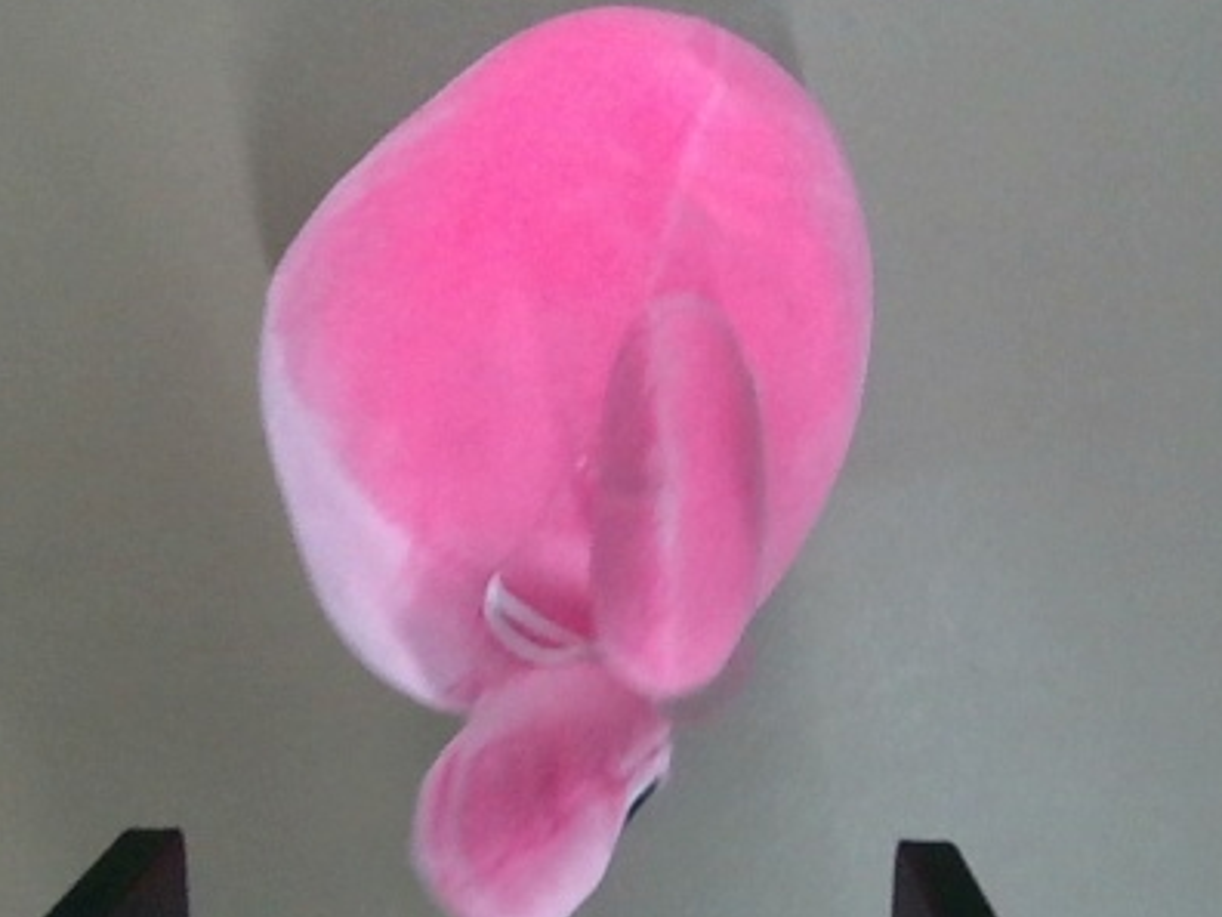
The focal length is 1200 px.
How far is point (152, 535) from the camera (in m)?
0.376
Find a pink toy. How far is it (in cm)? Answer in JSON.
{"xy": [563, 368], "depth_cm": 21.3}
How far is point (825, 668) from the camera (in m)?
0.380
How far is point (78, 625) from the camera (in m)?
0.390
